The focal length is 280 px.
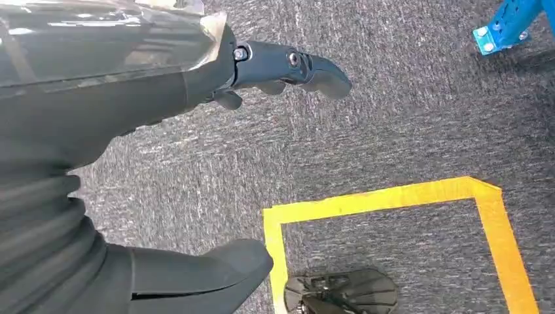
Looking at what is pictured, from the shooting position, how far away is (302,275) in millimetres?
528

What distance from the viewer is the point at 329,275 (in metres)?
0.513

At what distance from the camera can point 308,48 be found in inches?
25.00

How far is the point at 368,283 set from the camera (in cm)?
49.4

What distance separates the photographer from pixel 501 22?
45.6 cm

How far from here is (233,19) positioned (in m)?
0.711

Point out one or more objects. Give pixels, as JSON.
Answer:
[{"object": "grey carpet", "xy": [406, 131]}]
